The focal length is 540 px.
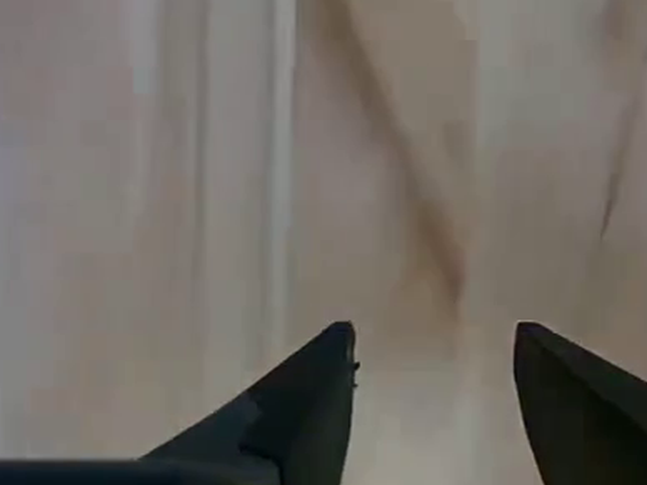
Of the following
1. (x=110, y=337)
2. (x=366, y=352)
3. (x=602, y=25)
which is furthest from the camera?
(x=110, y=337)

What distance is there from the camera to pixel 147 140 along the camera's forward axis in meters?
0.16

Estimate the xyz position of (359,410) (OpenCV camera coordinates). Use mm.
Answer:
(10, 45, 145)

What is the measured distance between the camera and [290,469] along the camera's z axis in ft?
0.21

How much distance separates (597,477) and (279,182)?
103 millimetres

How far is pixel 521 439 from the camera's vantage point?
132 millimetres

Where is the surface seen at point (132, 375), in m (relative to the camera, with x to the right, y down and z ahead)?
(-0.055, 0.039, 0.166)

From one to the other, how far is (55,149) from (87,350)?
0.193ft

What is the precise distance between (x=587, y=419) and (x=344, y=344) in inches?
1.62

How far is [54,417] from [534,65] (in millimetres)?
170

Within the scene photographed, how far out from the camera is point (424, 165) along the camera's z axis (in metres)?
0.13

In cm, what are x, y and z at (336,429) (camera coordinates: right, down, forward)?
(0.2, 2.9, 8.6)

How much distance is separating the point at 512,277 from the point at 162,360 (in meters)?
0.10

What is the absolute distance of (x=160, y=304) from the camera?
0.16 meters

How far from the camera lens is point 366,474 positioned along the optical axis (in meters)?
0.15

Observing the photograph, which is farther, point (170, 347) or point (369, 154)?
point (170, 347)

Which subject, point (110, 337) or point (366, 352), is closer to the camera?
point (366, 352)

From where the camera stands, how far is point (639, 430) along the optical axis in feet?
0.20

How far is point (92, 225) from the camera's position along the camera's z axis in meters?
0.16

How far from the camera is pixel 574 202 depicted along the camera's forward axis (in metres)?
0.12

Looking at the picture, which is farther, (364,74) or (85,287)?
(85,287)

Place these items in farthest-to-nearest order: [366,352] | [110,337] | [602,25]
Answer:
[110,337] → [366,352] → [602,25]

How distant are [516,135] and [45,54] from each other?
0.13 meters
